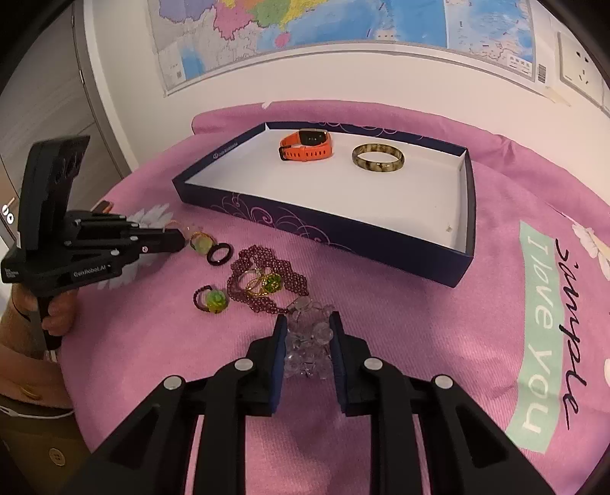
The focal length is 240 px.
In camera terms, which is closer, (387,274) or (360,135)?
(387,274)

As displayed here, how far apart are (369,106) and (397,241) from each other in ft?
0.954

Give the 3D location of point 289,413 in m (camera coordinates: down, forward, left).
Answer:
(0.077, 0.102, 0.009)

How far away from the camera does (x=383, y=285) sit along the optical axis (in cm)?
14.4

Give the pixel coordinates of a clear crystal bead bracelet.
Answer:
(310,335)

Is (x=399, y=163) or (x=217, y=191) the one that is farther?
(x=399, y=163)

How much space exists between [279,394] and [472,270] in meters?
0.151

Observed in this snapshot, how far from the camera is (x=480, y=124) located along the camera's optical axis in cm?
22.3

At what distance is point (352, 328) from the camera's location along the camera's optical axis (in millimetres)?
129

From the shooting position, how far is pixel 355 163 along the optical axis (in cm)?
24.4

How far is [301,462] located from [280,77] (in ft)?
1.725

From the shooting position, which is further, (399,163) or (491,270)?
(399,163)

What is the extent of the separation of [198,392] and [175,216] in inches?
8.85

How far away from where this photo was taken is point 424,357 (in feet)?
0.359

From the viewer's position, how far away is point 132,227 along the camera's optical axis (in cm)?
16.8

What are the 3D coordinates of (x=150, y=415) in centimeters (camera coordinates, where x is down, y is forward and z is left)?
(4.7, 5.0, 4.9)

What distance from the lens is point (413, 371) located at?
0.106 meters

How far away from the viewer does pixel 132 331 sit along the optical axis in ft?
0.469
